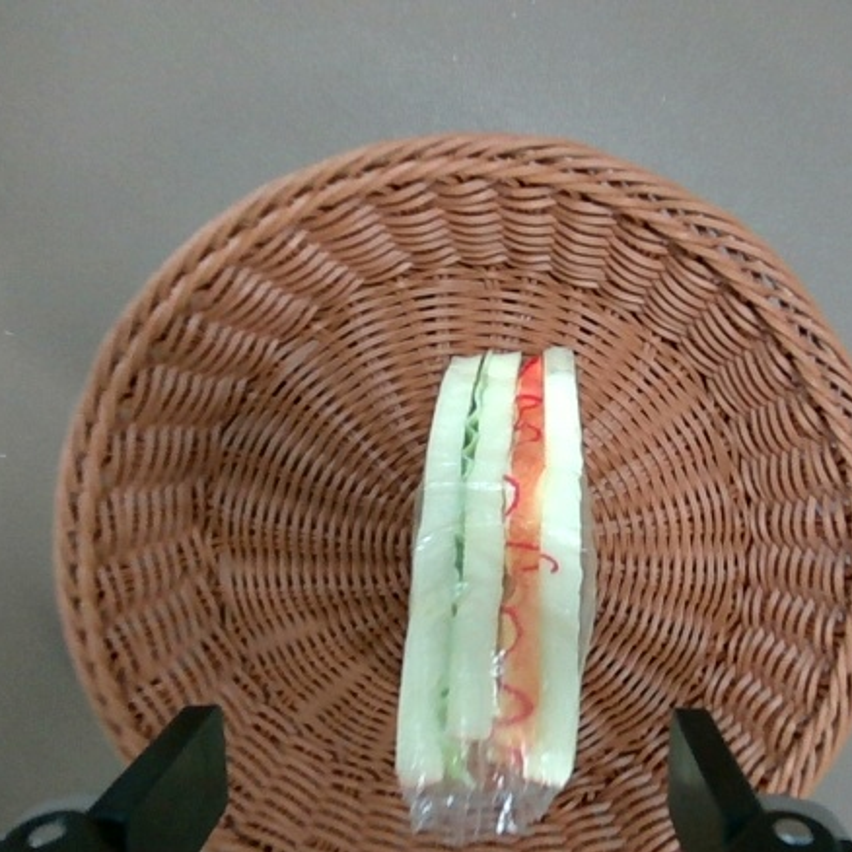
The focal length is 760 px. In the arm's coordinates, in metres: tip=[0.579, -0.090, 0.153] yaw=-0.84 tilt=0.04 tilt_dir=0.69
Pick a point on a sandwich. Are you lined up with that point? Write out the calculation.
Sandwich: at (500, 584)
Spot straight below the gripper: (463, 651)
Gap right in the picture ≈ 0.011 m
Gap up in the picture ≈ 0.015 m
Picture right, in the arm's axes = (cos(yaw), sin(yaw)) = (cos(-0.84), sin(-0.84)) = (0.667, -0.745)
Picture up, in the arm's axes = (-sin(yaw), cos(yaw)) = (0.745, 0.667)
Move = gap right × picture right + gap up × picture up = 0.011 × (0.667, -0.745) + 0.015 × (0.745, 0.667) = (0.019, 0.002) m
Target = tip + move = (0.579, -0.090) + (0.019, 0.002) = (0.598, -0.088) m
Length of the move = √(0.019² + 0.002²) = 0.019 m
Lined up (within 0.02 m)? 0.019 < 0.02, so yes
